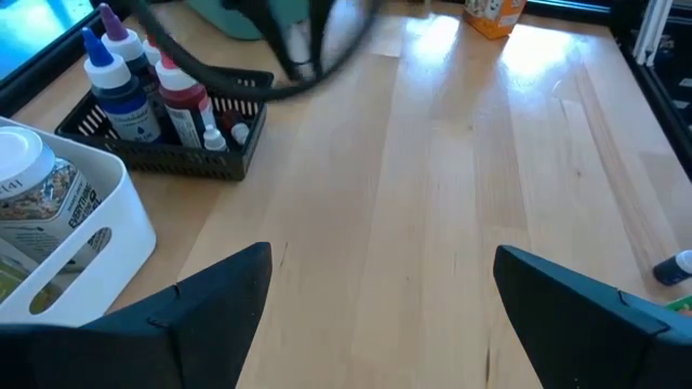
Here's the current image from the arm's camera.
Is the lid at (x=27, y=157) closer to the image's left edge than to its right edge?
Yes.
With 12 o'clock as straight ahead, which is closer to the direction of the lid for a viewer in front of the camera looking back at it: 3 o'clock or 9 o'clock?
3 o'clock.
